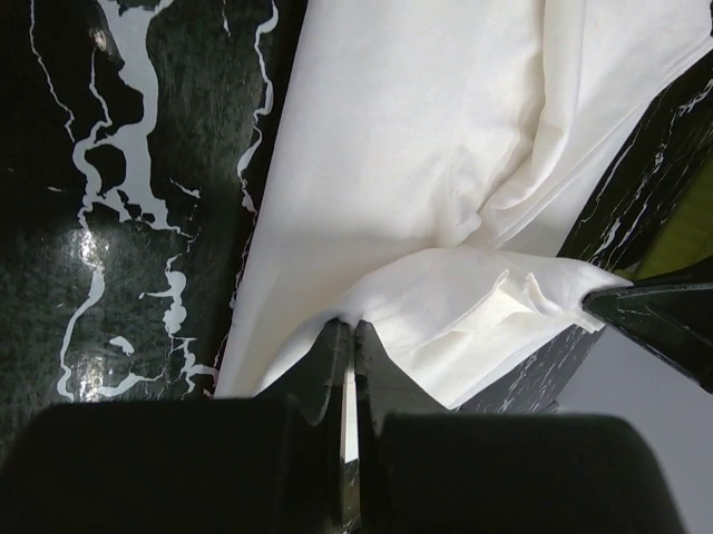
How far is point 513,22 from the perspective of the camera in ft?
0.574

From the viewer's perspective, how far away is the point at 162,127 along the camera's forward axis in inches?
4.86

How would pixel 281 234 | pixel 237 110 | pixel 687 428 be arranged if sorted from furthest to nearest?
pixel 687 428
pixel 281 234
pixel 237 110

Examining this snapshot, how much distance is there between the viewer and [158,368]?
6.78 inches

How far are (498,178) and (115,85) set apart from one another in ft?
0.579

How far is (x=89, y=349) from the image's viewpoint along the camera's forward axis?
5.86 inches

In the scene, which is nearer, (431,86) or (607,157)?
(431,86)

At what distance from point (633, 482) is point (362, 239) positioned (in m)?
0.160

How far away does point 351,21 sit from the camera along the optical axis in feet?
0.438

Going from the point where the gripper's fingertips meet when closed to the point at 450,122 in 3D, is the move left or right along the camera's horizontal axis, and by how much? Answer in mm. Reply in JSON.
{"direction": "right", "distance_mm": 41}

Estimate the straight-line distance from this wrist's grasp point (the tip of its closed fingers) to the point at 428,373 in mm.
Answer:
133

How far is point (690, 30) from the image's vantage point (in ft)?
0.786

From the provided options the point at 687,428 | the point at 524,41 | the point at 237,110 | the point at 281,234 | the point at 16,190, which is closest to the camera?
the point at 16,190

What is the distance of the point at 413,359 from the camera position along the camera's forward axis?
0.829 feet

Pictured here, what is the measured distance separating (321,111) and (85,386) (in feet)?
0.424

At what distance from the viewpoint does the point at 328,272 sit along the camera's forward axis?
185 millimetres

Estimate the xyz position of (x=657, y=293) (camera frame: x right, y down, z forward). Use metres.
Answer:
(0.185, 0.014, 0.265)

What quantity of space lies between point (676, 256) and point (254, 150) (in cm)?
48.8

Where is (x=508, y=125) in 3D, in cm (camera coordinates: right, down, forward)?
(7.3, -7.1, 20.9)

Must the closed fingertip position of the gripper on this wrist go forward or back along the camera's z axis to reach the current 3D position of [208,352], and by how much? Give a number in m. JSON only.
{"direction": "forward", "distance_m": 0.035}

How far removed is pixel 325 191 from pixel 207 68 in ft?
0.191

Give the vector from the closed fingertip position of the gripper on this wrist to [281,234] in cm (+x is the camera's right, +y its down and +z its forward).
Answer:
(-2.7, -3.3, 1.3)

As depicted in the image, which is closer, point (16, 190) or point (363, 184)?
point (16, 190)

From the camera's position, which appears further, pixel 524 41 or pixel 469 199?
pixel 469 199

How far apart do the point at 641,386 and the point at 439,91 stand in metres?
0.744

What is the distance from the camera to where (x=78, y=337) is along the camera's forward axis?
144mm

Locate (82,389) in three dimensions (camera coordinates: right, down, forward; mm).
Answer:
(-100, 43, 156)
